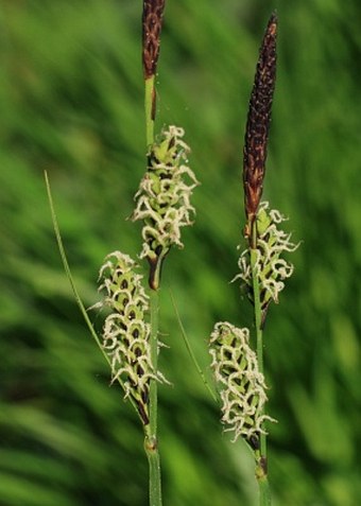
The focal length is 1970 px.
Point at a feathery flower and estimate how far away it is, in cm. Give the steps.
Position in the image: (126, 330)
Opposite edges: (116, 251), (143, 423)
Size in the image = √((143 − 116)² + (423 − 251)²) = 174 px
Physical size ≈ 2.0 cm
Distance = focal length × physical size / size in the image = 1970 × 2.0 / 174 = 22.6 cm
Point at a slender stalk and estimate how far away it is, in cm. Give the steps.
Position in the image: (154, 335)
Opposite edges: (151, 77), (154, 504)
Size in the image = √((154 − 151)² + (504 − 77)²) = 427 px
Physical size ≈ 4.9 cm
Distance = focal length × physical size / size in the image = 1970 × 4.9 / 427 = 22.6 cm
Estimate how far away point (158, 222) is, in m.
0.222
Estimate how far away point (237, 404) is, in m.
0.232
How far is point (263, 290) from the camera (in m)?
0.232
